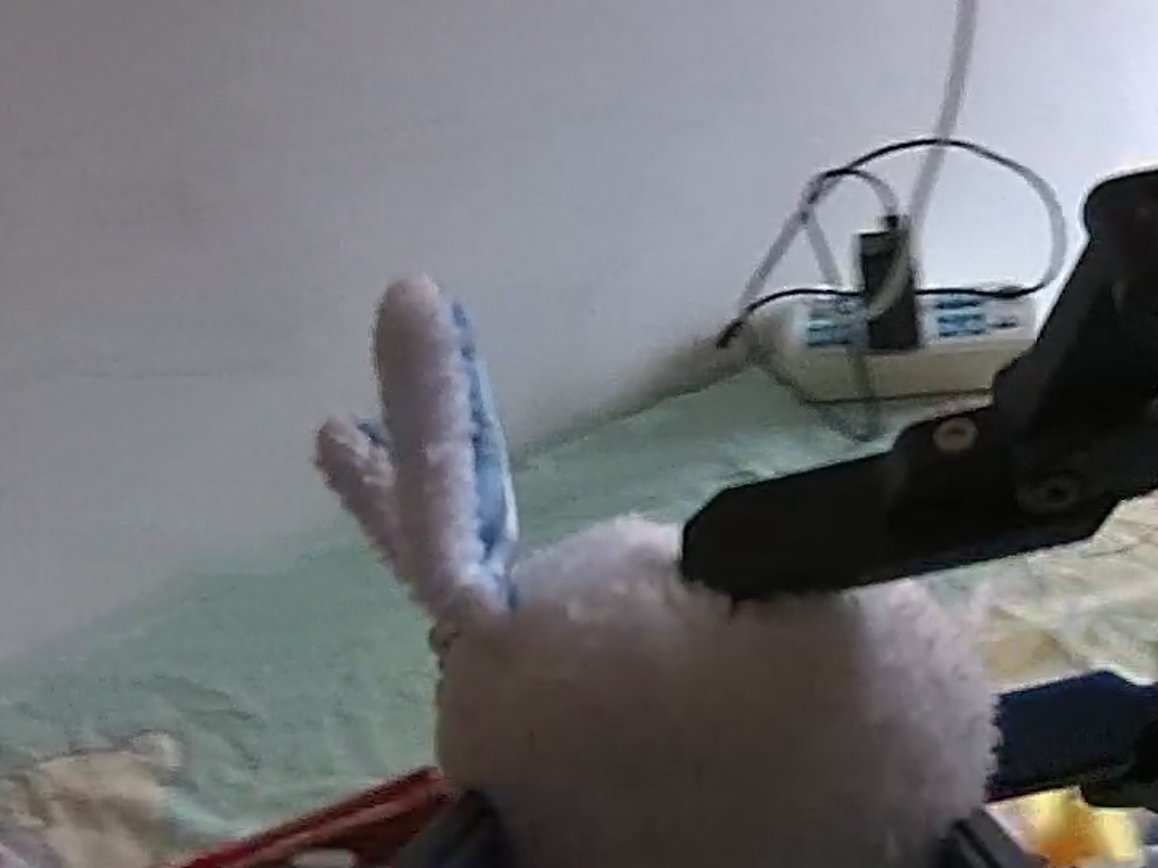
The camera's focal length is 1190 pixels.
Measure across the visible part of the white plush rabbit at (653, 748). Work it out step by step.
True size ≈ 5.7 cm
Edge pixels: (506, 832), (927, 593)
Apparent size = √((927 − 506)² + (832 − 593)²) = 484 px
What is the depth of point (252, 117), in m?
0.563
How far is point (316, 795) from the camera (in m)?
0.495
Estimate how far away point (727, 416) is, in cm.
73.1
